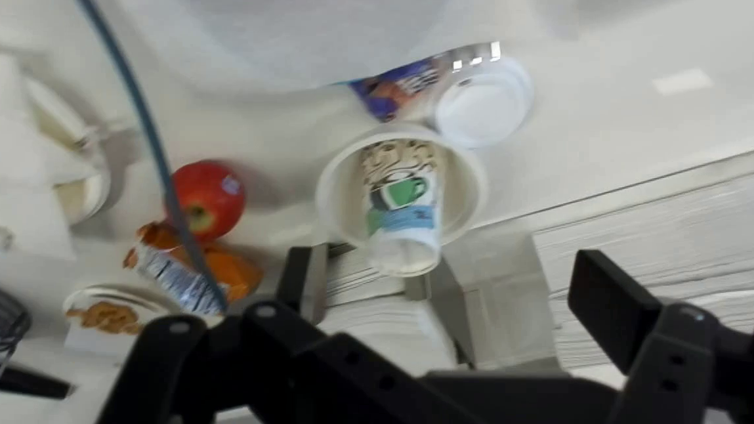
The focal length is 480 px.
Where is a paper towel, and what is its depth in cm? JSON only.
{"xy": [256, 38], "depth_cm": 31.8}
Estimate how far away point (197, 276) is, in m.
0.541
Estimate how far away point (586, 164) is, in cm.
48.2
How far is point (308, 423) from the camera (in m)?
0.098
